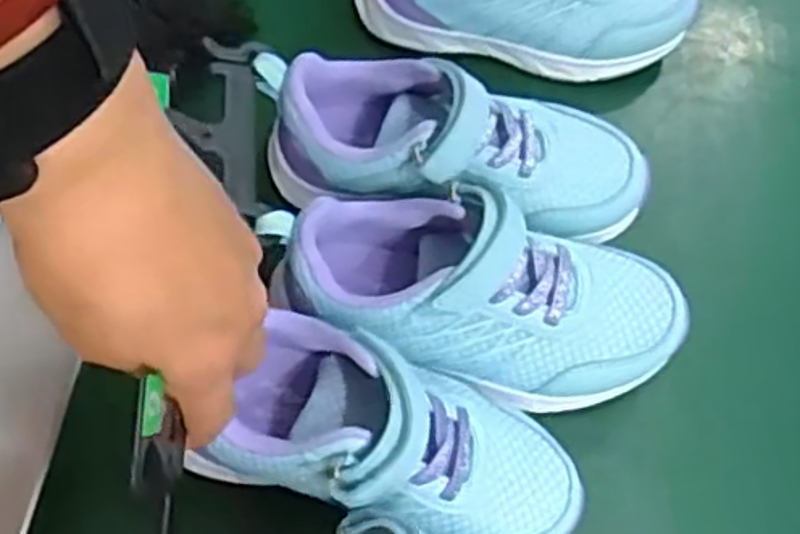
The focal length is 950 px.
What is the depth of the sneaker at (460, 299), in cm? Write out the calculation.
Edge pixels: (303, 208), (666, 366)
Physical span across the view ≈ 17.0 cm
Span in pixels = sqrt((666 - 303)^2 + (366 - 208)^2) = 396 px
Depth = focal length * physical span / span in pixels = 950 * 17.0 / 396 = 40.8 cm
